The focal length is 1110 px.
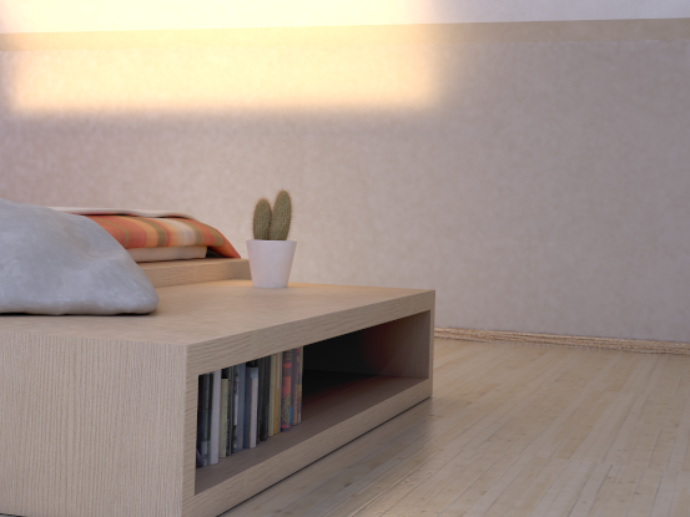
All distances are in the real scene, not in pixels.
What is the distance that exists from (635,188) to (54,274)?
276cm

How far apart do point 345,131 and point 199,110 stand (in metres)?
0.71

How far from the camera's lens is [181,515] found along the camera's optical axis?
5.88 ft

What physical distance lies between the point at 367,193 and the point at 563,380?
1.47 m

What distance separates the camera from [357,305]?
2.58 meters

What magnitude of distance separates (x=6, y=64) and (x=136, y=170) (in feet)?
2.87

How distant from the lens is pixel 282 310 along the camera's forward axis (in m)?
2.41

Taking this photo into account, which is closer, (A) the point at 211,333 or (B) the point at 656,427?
(A) the point at 211,333

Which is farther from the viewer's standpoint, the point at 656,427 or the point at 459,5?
the point at 459,5

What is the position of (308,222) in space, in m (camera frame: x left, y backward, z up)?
(0.16, -4.81, 0.16)

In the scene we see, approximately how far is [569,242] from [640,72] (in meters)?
0.73

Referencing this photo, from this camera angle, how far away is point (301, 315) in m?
2.31

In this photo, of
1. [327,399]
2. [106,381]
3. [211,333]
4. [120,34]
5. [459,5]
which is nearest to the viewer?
[106,381]

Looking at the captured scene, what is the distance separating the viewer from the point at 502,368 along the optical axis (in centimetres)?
381

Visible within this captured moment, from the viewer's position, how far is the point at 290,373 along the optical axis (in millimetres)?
2370

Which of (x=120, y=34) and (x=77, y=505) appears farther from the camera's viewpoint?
(x=120, y=34)

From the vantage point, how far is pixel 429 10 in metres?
4.48

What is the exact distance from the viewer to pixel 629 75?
4326 mm

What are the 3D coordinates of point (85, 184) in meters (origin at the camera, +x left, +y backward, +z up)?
(1.20, -5.19, 0.34)

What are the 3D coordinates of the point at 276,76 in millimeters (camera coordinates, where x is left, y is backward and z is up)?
(302, -4843, 801)

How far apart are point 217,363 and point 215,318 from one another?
34 centimetres

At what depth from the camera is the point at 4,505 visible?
1.90 meters

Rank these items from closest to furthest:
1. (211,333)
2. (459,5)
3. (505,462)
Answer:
1. (211,333)
2. (505,462)
3. (459,5)
